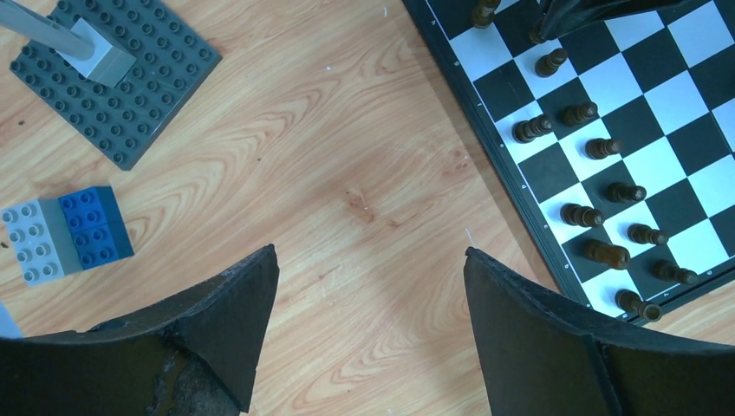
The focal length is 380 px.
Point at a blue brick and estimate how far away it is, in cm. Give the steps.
Pixel: (103, 246)
Endpoints: (97, 226), (108, 263)
Span in the image = √((108 − 97)² + (263 − 226)²) = 39 px
Real span ≈ 3.1 cm
Depth = focal length × real span / span in the image = 380 × 3.1 / 39 = 30.2 cm
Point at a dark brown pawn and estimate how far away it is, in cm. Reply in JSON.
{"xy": [611, 255], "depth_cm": 25.8}
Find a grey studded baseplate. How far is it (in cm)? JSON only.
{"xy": [120, 116], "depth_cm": 31.1}
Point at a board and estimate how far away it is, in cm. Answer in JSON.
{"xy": [649, 65], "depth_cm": 27.6}
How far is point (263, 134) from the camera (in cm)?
31.5
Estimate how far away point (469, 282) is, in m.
0.142
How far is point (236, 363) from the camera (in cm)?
10.3
